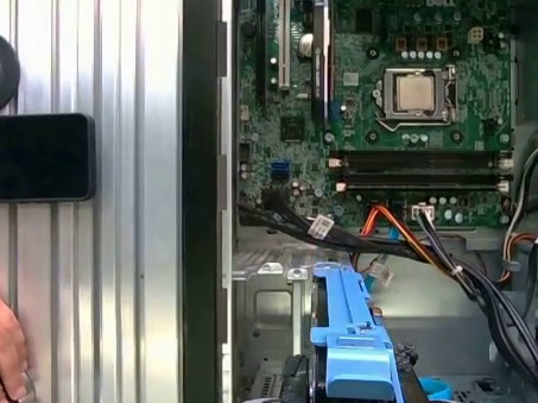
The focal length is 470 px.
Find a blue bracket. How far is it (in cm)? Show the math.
Location: (361, 365)
Edges: (326, 371), (395, 364)
Apparent size = √((395 - 326)² + (371 - 364)²) = 69 px
True size ≈ 1.9 cm
Depth = focal length · true size / apparent size = 470 · 1.9 / 69 = 12.9 cm
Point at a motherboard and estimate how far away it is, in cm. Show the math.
Location: (377, 84)
Edges: (239, 91), (512, 91)
Apparent size = 512 - 239 = 273 px
True size ≈ 24.5 cm
Depth = focal length · true size / apparent size = 470 · 24.5 / 273 = 42.2 cm
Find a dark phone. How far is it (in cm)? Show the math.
Location: (7, 157)
Edges: (17, 116), (18, 201)
Apparent size = √((18 - 17)² + (201 - 116)²) = 85 px
True size ≈ 7.8 cm
Depth = focal length · true size / apparent size = 470 · 7.8 / 85 = 43.1 cm
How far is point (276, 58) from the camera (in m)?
0.41
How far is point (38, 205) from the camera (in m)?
0.43
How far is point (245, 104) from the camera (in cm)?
41.7
